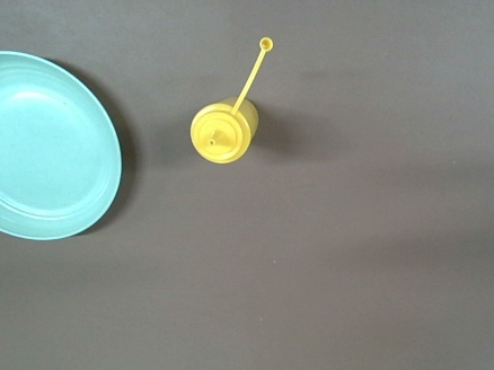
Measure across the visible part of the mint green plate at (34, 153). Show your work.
Actual size ≈ 19.7 cm
Edges: (34, 56), (34, 238)
Apparent size = 238 − 56 = 182 px
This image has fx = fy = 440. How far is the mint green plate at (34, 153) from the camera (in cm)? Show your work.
Depth = focal length × actual size ÷ apparent size = 440 × 19.7 ÷ 182 = 47.6 cm
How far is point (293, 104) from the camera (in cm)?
47.3
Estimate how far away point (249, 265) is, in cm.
53.4
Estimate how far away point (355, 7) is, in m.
0.445
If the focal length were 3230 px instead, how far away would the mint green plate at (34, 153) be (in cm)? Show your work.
Depth = focal length × actual size ÷ apparent size = 3230 × 19.7 ÷ 182 = 349.6 cm
